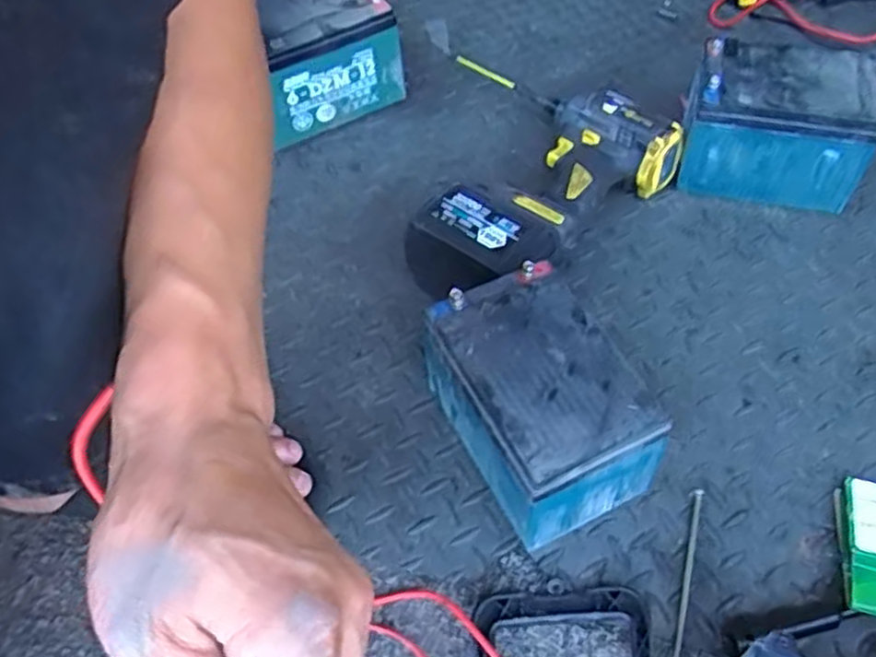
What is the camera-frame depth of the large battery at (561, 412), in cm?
51.3
